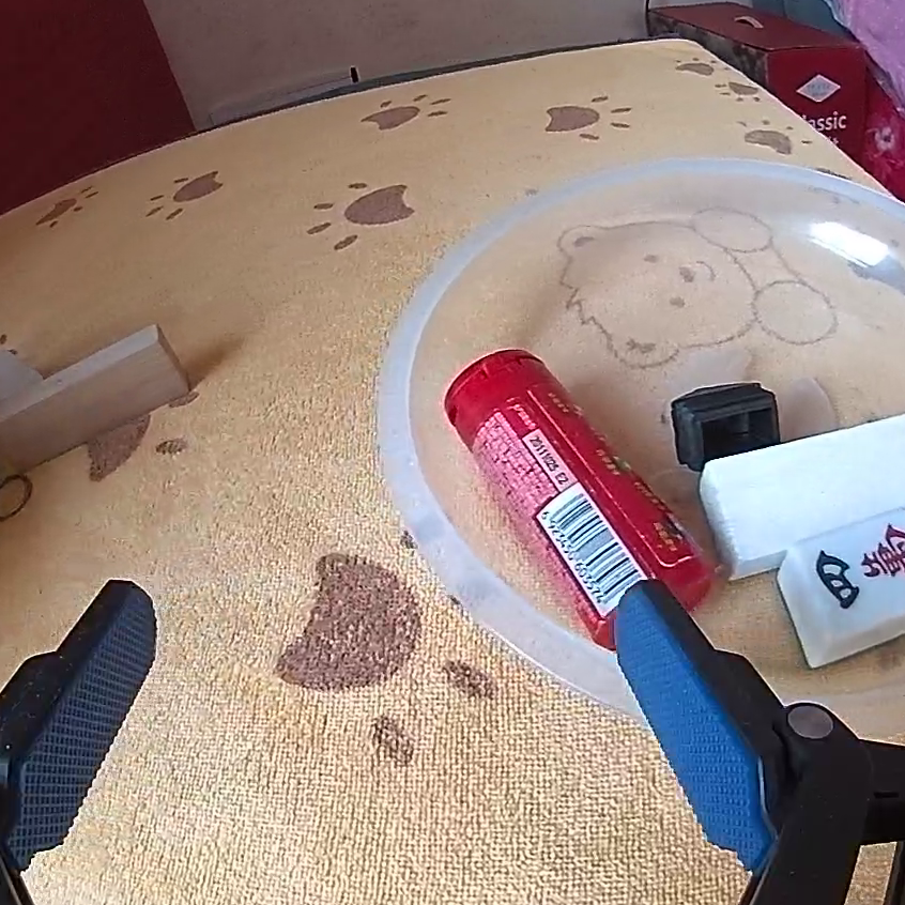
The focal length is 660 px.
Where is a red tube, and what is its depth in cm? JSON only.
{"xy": [584, 509], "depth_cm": 15.0}
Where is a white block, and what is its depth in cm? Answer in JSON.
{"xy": [857, 586], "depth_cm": 12.2}
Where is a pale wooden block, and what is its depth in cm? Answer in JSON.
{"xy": [126, 379], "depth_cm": 25.6}
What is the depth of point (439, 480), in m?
0.169
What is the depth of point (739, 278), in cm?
23.5
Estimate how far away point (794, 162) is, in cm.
28.9
